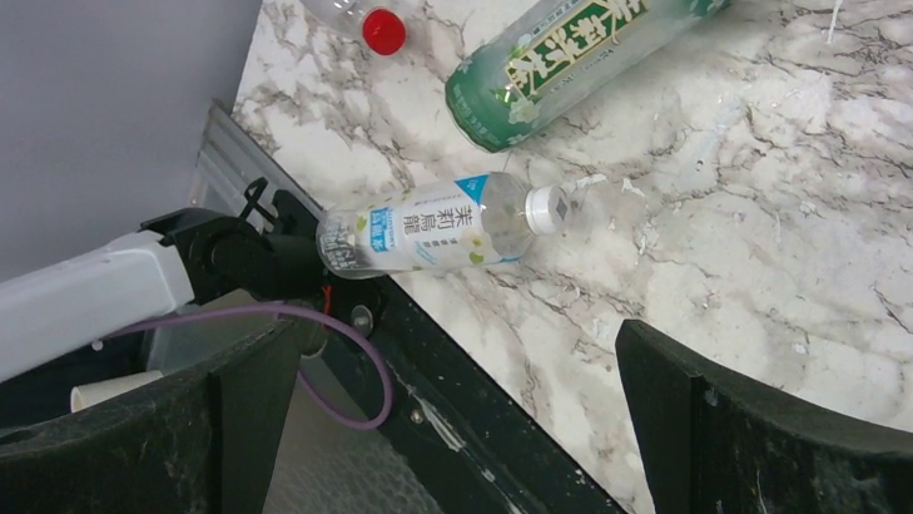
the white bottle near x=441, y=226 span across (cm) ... 5.8
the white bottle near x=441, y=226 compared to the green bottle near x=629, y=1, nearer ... green bottle
